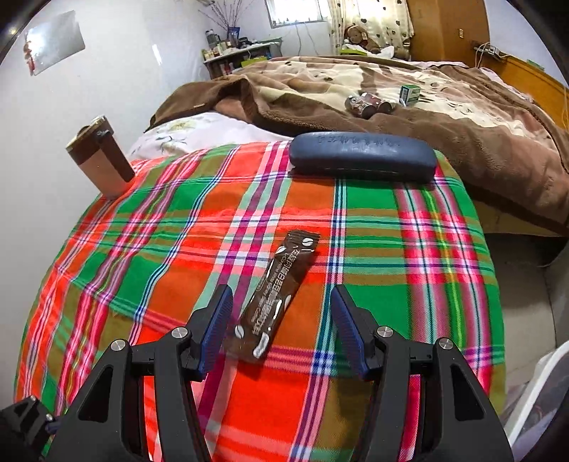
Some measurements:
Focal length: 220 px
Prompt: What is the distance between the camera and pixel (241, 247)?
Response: 16.4 centimeters

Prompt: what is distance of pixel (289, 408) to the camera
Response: 8.8 centimeters

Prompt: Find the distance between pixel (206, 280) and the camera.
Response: 15.1 centimeters

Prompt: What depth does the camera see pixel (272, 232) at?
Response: 16.7 centimeters

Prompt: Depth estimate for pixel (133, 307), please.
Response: 14.5 centimeters

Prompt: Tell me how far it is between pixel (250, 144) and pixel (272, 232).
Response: 16.3 centimeters

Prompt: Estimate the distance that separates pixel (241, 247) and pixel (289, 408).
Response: 11.6 centimeters

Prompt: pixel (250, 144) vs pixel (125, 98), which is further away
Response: pixel (125, 98)

